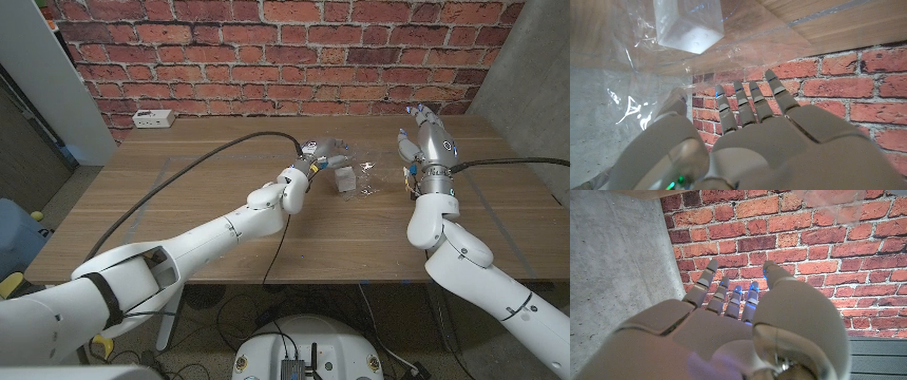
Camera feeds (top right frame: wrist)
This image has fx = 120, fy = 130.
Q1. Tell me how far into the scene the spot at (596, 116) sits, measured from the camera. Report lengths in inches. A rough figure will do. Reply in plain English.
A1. The spot at (596, 116) is at a depth of 20 inches.

